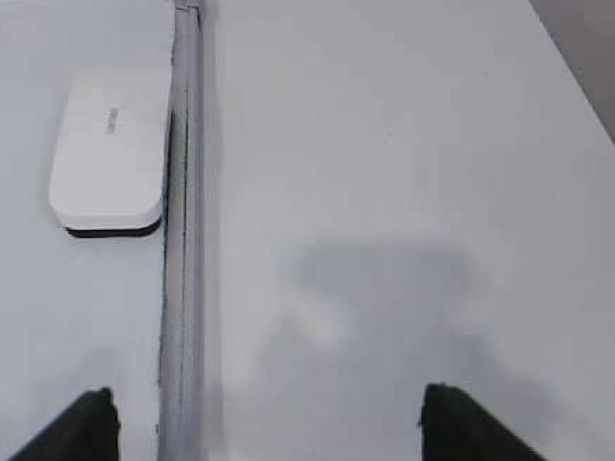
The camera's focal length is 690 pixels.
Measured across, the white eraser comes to 0.06 m.
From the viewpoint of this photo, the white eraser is 0.37 m away.
